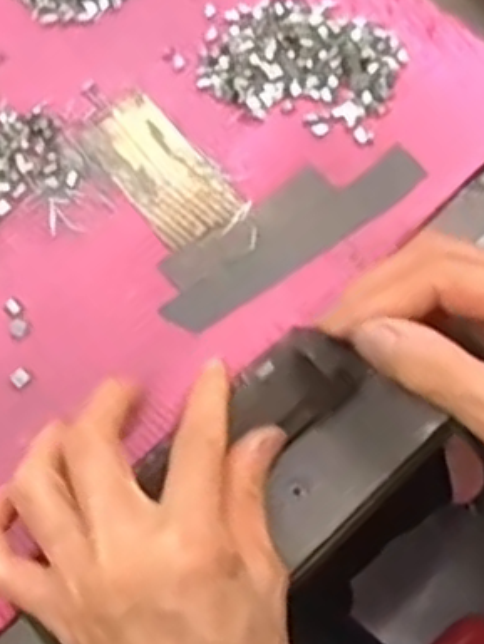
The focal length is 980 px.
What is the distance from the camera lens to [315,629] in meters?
0.548

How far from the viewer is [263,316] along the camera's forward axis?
0.400m

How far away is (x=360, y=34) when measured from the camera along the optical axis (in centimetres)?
43.4

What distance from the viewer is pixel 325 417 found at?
0.391 m

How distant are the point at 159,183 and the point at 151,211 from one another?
14mm

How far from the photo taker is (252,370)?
1.215 feet

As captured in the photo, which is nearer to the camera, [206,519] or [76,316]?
[206,519]

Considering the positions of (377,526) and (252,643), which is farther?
(377,526)

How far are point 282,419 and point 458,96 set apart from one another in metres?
0.168

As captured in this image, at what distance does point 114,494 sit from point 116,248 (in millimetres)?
124

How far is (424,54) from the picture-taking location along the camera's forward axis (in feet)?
1.428

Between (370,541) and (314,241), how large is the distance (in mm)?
288

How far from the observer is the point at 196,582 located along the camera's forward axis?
0.303 m

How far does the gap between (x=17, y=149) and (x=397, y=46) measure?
0.564ft

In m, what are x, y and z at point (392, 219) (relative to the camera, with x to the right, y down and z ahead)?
(0.063, -0.043, 0.412)

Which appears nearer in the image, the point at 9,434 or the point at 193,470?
the point at 193,470

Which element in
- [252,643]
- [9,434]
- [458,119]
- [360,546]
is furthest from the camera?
[360,546]

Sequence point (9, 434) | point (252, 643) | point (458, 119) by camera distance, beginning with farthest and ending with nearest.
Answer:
point (458, 119)
point (9, 434)
point (252, 643)

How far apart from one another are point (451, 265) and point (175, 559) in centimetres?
13.6

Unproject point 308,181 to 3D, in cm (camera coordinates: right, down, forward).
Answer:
(2.8, -6.0, 41.8)

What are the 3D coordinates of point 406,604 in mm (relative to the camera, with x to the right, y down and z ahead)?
(171, 296, 1023)

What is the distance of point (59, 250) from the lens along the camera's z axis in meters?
0.409

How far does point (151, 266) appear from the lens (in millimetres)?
406
